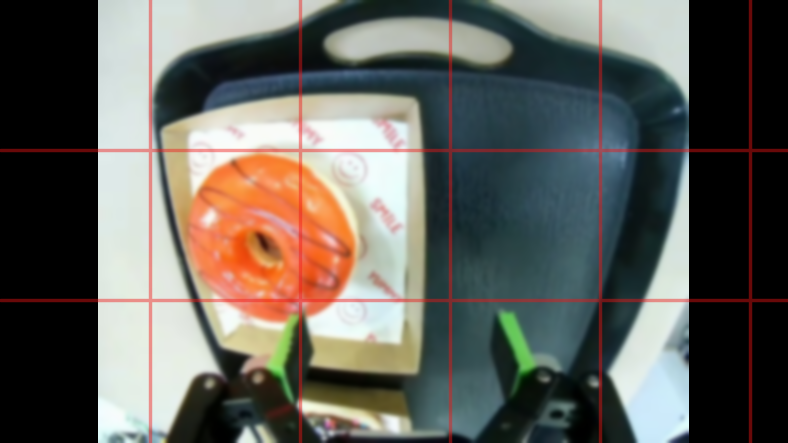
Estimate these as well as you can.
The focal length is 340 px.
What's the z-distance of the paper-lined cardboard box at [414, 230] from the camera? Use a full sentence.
The camera depth at the paper-lined cardboard box at [414, 230] is 16.8 cm.
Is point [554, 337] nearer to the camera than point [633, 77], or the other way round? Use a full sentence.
In this photo, of point [633, 77] and point [554, 337], the one closer to the camera is point [633, 77].
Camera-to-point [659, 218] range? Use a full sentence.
Point [659, 218] sits 14.3 cm from the camera.
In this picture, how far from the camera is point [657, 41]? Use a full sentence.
Relative to the camera, point [657, 41] sits at a depth of 12.3 cm.
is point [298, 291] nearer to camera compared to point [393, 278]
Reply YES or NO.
YES
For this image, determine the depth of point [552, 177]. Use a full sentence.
The range from the camera to point [552, 177] is 16.2 cm.
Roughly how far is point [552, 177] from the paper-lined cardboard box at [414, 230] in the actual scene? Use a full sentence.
Point [552, 177] and the paper-lined cardboard box at [414, 230] are 7.8 cm apart.
